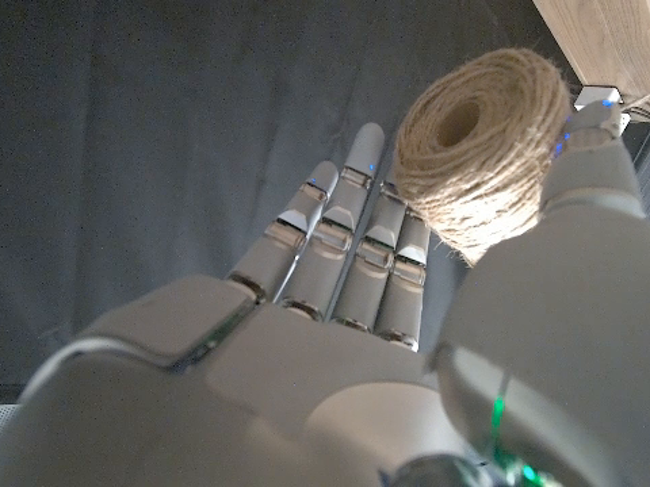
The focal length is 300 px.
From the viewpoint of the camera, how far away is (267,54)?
1.346ft

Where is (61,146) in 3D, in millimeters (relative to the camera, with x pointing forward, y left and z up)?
(394, 295, 101)

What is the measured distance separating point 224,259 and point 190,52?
0.833 feet

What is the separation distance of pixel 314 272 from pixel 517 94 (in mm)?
89

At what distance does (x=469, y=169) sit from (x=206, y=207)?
42.0cm

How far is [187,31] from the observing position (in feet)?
1.257

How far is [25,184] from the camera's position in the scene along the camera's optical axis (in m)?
0.399

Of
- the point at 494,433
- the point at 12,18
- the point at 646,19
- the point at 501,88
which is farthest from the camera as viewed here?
the point at 646,19

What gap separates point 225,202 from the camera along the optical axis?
0.463 meters

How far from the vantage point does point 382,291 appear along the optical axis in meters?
0.113

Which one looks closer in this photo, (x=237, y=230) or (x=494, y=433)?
(x=494, y=433)

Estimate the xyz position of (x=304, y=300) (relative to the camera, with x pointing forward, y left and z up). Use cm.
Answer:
(9.9, 0.6, -1.7)

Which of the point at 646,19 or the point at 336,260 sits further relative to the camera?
the point at 646,19

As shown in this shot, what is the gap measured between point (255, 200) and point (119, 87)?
188 mm

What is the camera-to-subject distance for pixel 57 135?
15.35 inches

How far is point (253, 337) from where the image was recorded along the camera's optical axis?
67 mm

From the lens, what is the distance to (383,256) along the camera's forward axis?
118mm

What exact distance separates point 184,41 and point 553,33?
0.668 meters

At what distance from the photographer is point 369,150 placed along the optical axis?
0.141 meters

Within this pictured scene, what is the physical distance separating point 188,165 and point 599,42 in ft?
2.472

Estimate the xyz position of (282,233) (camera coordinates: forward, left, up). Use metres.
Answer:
(0.109, 0.014, 0.003)

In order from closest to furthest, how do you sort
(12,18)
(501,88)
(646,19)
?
(501,88)
(12,18)
(646,19)

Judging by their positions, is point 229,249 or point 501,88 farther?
point 229,249
